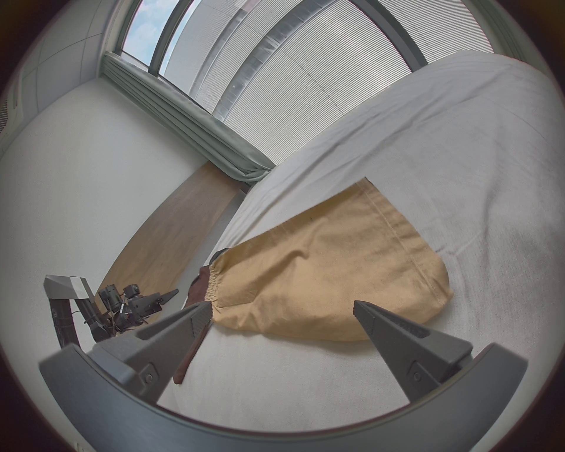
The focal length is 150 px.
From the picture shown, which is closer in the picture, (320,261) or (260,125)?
(320,261)

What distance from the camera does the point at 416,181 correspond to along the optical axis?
0.17m

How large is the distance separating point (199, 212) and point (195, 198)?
0.375 ft

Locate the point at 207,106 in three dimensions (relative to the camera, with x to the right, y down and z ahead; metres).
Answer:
(-0.616, -0.998, 0.981)

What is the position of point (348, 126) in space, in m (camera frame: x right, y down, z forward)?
(0.283, -0.424, 0.545)

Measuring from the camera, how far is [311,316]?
147mm

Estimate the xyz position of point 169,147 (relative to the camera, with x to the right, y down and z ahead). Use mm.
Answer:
(-974, -685, 1046)

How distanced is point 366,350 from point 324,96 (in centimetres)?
120.1

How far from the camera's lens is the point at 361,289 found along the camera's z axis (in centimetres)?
13.7

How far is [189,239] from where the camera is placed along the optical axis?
0.93 metres

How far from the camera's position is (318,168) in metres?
0.48

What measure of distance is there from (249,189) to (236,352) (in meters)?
1.22

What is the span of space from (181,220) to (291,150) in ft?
3.19

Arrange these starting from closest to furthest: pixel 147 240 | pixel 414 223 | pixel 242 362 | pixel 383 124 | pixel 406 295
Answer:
pixel 406 295
pixel 414 223
pixel 242 362
pixel 383 124
pixel 147 240

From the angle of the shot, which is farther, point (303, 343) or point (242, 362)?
point (242, 362)

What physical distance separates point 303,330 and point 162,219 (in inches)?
42.61

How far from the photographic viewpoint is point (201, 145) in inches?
43.60

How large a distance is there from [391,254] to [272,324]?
177 millimetres

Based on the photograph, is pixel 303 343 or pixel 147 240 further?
pixel 147 240

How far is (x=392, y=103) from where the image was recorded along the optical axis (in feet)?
1.25

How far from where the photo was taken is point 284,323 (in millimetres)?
176

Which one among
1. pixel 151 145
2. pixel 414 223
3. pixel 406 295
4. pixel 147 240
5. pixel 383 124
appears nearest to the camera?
pixel 406 295

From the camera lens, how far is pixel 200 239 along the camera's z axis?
0.97m
